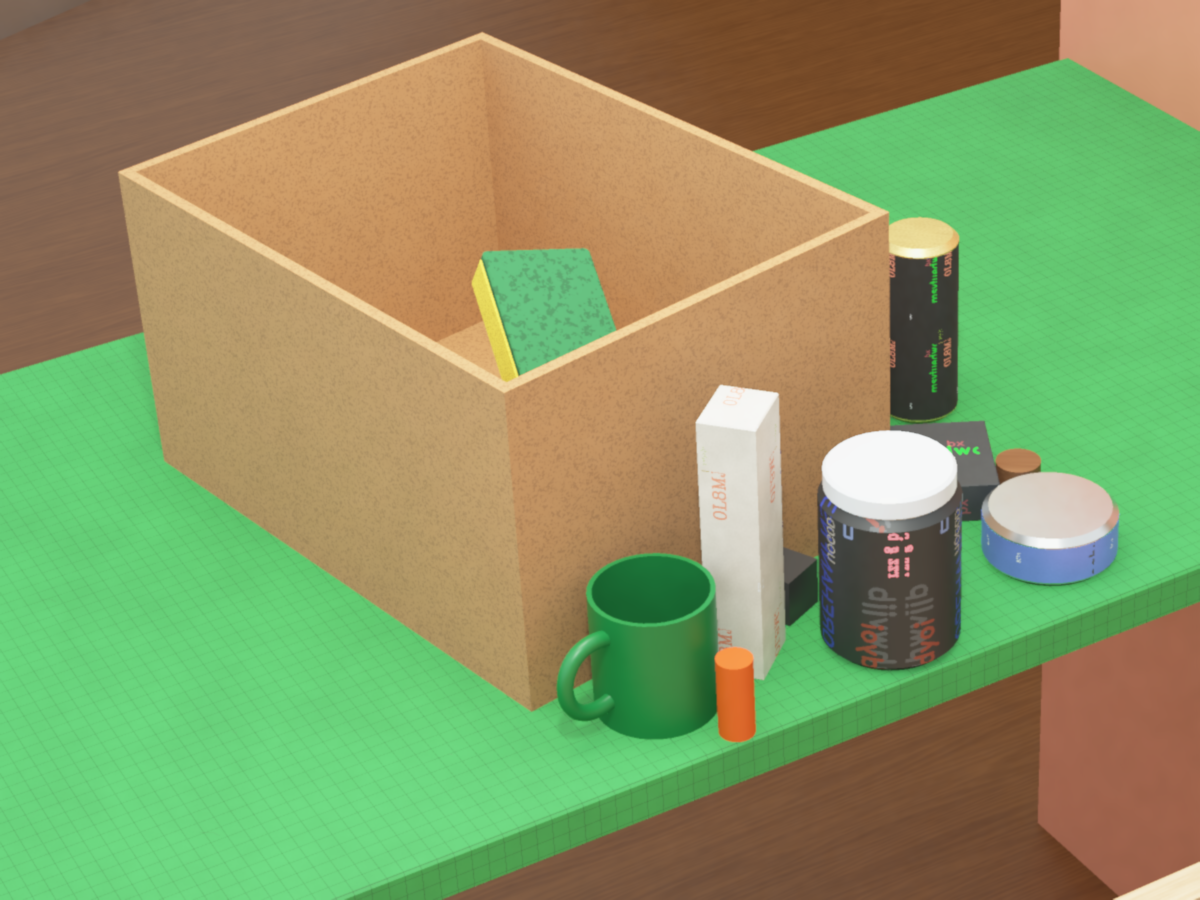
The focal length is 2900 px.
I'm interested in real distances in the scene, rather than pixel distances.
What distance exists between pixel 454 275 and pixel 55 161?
2.40 m

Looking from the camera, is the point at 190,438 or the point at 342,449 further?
the point at 190,438

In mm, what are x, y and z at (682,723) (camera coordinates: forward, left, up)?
(1687, -48, -159)

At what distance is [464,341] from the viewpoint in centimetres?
209.9

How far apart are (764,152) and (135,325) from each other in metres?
1.74

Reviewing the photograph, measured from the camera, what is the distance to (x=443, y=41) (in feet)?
15.29

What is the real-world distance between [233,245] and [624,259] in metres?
0.31

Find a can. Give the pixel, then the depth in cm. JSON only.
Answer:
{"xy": [1049, 529], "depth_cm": 179.0}

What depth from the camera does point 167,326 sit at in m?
1.90

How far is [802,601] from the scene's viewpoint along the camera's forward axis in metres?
1.78

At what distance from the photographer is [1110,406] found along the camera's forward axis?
6.486 feet

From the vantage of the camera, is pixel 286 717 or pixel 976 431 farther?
pixel 976 431

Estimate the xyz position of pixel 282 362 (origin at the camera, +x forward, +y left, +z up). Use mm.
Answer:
(1795, 197, 54)

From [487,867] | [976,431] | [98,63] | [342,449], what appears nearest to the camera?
[487,867]

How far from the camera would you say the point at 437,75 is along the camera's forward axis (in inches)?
79.01

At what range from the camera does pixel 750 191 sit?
1.85m

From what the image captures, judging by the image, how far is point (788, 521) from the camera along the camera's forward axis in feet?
5.94

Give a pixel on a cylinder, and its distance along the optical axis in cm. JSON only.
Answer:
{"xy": [735, 694], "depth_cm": 166.5}

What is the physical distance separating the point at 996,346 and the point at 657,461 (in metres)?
0.43
